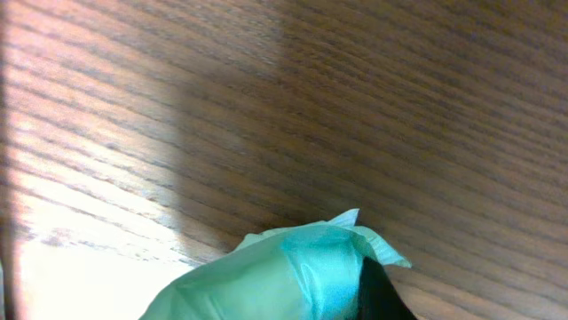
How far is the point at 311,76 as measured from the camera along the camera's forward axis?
84 mm

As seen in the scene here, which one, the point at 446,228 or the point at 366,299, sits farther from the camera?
the point at 446,228

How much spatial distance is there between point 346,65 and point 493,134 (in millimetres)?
51

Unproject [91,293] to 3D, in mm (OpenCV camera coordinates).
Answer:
(-72, 50, 106)

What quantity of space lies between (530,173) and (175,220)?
118 millimetres

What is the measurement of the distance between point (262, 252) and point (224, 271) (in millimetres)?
10

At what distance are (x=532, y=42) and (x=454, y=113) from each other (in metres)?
0.028

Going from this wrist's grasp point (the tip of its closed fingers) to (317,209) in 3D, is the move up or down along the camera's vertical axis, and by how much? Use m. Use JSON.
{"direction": "up", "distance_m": 0.017}

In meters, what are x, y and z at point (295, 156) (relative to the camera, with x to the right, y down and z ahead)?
(0.003, -0.001, 0.091)

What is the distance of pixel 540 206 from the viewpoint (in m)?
0.095

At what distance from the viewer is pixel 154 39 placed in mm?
81

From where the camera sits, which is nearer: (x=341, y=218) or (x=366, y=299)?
(x=366, y=299)

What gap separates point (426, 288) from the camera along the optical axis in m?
0.105

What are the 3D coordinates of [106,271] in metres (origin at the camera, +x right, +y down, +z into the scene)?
(-0.065, 0.040, 0.103)

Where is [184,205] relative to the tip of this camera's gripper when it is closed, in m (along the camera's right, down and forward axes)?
(-0.033, -0.019, 0.001)

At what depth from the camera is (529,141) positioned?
0.292 feet

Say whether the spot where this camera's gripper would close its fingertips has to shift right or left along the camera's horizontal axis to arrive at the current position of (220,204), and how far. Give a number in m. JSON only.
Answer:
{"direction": "left", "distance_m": 0.021}

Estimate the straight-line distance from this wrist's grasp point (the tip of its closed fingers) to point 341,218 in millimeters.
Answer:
24

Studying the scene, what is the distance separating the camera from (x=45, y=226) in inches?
3.86

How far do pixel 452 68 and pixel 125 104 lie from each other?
3.83 inches

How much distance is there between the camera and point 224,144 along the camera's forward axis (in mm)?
90

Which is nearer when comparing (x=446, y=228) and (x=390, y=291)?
(x=390, y=291)

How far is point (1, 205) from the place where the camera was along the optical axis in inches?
3.72

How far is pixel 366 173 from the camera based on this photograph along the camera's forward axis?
9.2cm
